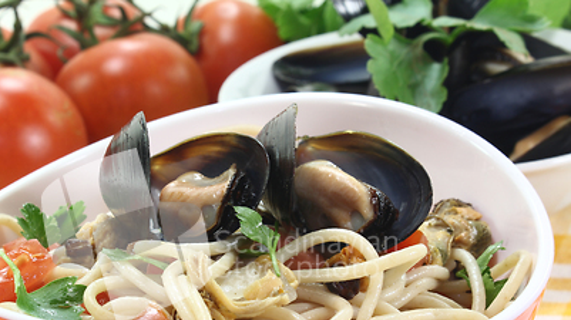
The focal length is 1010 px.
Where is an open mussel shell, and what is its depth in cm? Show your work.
Pixel: (378, 177)
Opposite edges: (306, 137), (423, 219)
Size in the image = sqrt((423 - 306)^2 + (219 - 137)^2) = 143 px
Physical size: about 4.4 cm
Depth = focal length * physical size / size in the image = 1010 * 4.4 / 143 = 31.1 cm
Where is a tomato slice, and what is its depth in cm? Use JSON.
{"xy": [2, 275], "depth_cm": 29.4}
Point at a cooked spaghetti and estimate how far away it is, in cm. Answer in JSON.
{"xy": [289, 296], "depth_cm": 28.9}
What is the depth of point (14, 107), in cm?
47.4
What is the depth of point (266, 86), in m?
0.505
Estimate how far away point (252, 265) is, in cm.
29.4
